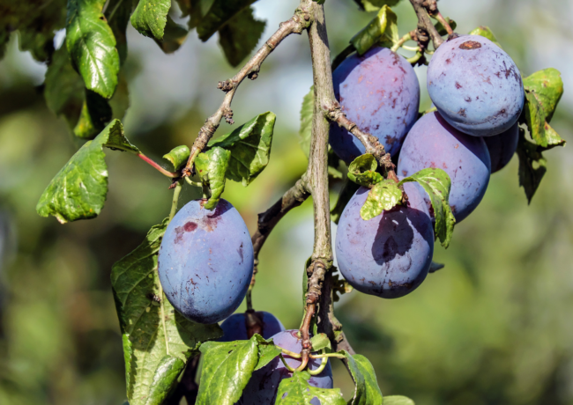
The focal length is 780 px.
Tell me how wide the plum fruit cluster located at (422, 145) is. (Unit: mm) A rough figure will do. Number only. 68
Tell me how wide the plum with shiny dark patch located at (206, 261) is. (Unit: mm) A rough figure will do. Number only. 32
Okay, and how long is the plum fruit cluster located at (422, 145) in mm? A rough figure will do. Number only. 106
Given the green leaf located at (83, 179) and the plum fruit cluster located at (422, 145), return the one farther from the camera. plum fruit cluster
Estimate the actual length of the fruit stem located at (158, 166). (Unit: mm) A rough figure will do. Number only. 16
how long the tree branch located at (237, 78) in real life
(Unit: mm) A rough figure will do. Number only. 71
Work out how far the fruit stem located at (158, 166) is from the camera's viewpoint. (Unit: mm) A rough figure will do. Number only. 276
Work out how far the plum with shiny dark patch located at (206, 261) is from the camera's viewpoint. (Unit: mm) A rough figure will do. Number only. 267
